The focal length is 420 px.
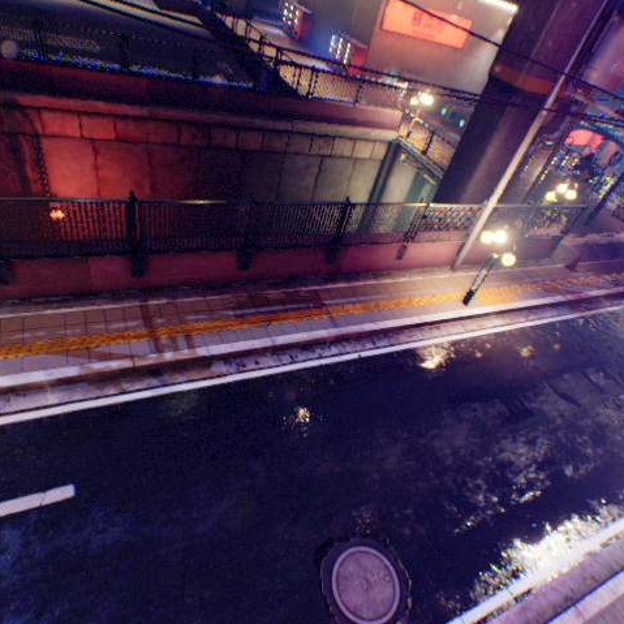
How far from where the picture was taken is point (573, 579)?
6.74m

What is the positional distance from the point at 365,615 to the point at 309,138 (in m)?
19.0

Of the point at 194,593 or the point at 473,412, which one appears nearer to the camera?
the point at 194,593

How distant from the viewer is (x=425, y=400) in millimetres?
9028

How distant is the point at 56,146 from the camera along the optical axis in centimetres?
1621

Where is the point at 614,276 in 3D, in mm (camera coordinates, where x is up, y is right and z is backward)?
(1299, 11515, -15731)

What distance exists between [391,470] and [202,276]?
5.83 meters

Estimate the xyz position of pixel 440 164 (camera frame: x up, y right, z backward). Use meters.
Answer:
(6.92, 6.14, -20.01)

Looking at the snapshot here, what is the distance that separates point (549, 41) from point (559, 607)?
41.6ft

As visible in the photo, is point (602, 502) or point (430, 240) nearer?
point (602, 502)

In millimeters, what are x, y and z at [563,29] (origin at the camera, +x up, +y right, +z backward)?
(7123, 6380, -10794)

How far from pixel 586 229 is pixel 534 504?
15056mm

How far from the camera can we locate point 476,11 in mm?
27836

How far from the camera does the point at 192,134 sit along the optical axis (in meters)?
17.9

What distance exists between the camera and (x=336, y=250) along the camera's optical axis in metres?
10.7

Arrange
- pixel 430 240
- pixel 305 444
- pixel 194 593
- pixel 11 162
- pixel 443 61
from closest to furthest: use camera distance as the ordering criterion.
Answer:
pixel 194 593
pixel 305 444
pixel 430 240
pixel 11 162
pixel 443 61

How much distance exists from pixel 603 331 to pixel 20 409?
15.3m

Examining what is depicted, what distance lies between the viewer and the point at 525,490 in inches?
310

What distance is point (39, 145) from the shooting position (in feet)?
49.8

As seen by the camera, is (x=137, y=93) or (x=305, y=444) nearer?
(x=305, y=444)

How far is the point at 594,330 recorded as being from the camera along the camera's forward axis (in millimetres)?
12919

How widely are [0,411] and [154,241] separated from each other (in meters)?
4.16

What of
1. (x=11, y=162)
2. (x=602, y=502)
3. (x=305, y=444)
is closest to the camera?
(x=305, y=444)
